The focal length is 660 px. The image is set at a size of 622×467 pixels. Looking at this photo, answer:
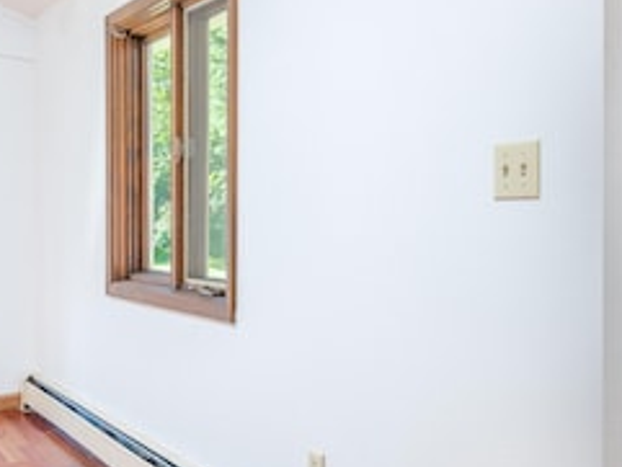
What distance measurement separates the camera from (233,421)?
2414 millimetres

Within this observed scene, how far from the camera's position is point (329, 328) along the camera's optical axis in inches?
75.2

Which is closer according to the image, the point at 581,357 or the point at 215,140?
the point at 581,357

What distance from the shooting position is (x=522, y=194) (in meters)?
1.31

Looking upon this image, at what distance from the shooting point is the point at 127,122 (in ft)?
11.3

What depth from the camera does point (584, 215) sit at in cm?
118

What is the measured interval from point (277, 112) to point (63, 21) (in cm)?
242

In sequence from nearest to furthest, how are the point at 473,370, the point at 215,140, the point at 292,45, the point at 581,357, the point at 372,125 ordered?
the point at 581,357
the point at 473,370
the point at 372,125
the point at 292,45
the point at 215,140

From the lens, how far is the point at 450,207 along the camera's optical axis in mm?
1495

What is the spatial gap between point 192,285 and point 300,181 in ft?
3.60

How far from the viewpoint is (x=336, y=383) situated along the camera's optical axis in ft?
6.18

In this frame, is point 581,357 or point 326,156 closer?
point 581,357

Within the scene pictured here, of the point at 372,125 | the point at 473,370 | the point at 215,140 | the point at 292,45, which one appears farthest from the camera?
the point at 215,140

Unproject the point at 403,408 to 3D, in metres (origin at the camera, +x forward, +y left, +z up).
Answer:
(1.64, -0.25, -0.44)

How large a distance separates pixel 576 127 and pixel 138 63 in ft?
8.84

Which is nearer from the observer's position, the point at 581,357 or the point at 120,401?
the point at 581,357

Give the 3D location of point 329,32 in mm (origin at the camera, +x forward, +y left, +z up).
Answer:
(1912, -72, 575)

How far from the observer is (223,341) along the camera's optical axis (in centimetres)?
248

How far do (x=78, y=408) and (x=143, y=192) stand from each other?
114cm

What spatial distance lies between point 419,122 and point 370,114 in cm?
20

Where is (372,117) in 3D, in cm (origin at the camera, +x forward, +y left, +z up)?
(174, -18, 31)

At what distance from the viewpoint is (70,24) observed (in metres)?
3.97

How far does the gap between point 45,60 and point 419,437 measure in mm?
3605
